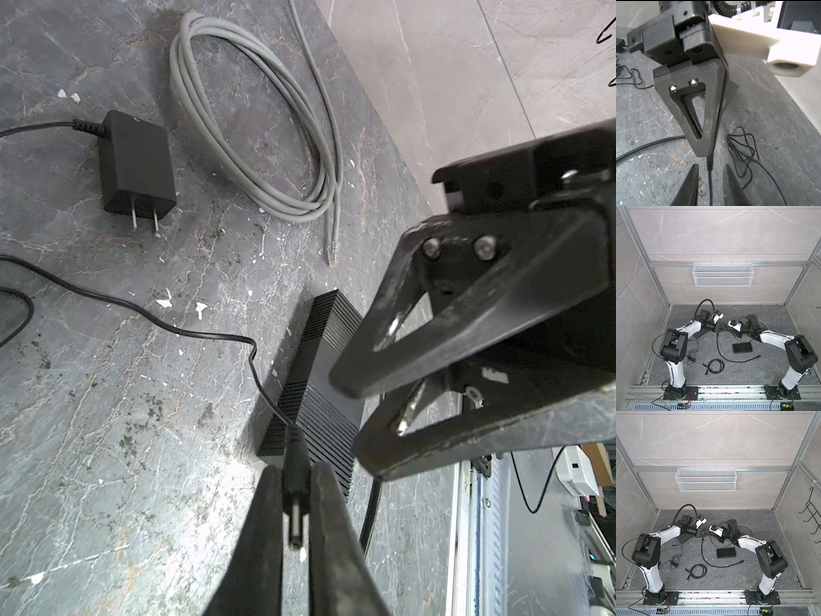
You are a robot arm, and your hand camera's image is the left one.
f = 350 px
Prompt: In the wrist camera image, does the gripper need to move up or down to point straight at the plug at pixel column 295, row 480? Answer in a sentence.
Response: The gripper, to aim squarely at the plug at pixel column 295, row 480, must move in the image up.

Prompt: How far away from the viewer does the plug at pixel column 295, row 480 sit? Answer in a sentence.
Response: Looking through the camera, the plug at pixel column 295, row 480 is about 8.1 centimetres away.

